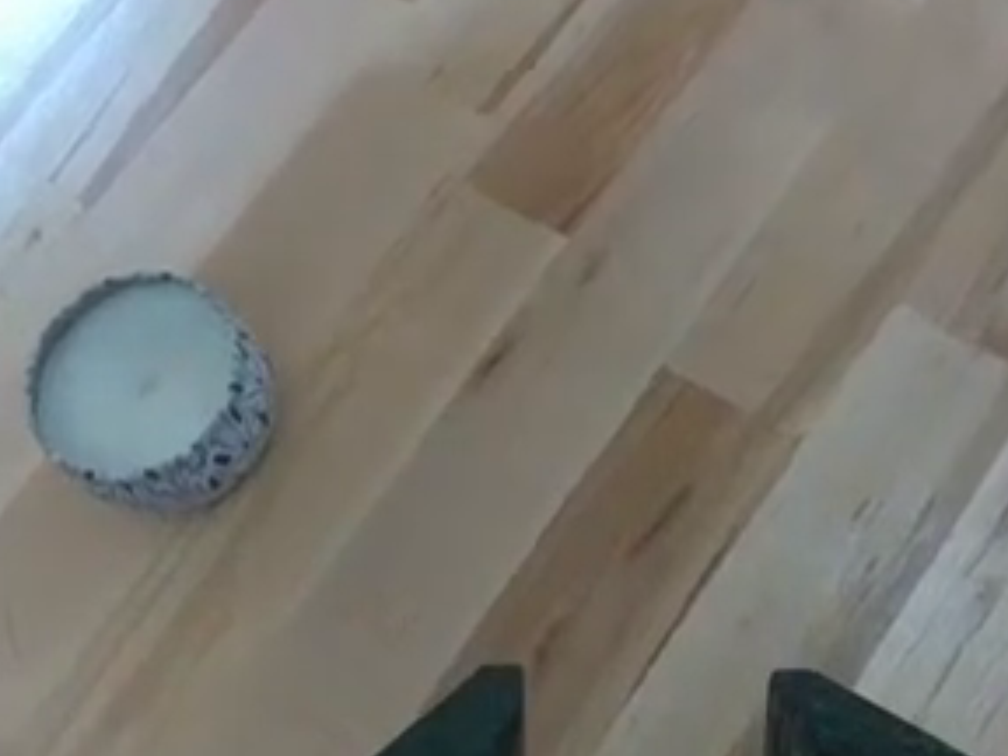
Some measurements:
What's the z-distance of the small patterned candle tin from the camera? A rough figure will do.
30 centimeters
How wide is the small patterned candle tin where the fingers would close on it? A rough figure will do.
7 centimeters
